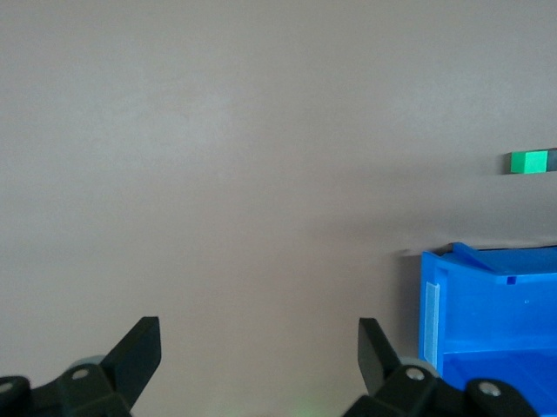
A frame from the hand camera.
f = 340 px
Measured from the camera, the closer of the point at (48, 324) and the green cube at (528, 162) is the green cube at (528, 162).
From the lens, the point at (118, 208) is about 601 mm away.
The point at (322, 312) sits 631 mm from the camera.
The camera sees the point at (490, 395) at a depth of 93 mm.
